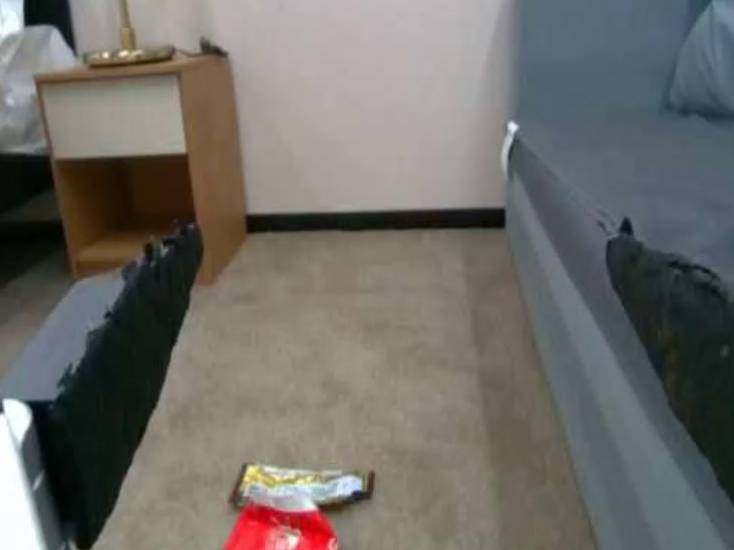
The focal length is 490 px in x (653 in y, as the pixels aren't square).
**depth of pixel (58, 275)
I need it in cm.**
140.8 cm

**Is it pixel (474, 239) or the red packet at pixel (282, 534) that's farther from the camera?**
pixel (474, 239)

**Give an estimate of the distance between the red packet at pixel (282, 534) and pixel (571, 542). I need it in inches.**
15.2 in

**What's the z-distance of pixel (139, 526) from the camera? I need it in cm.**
70.8 cm

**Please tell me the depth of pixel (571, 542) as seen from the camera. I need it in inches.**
26.2 in

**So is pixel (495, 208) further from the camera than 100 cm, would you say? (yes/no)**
yes

